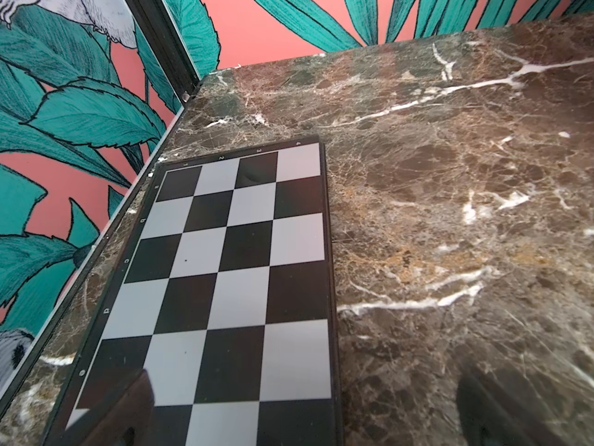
- distance left right from fingers to the chessboard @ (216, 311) in centimetres? Use signs: + is right.
= -4.7
- In the direction the gripper is pointing, how far off is the chessboard in centimetres?
= 6.4
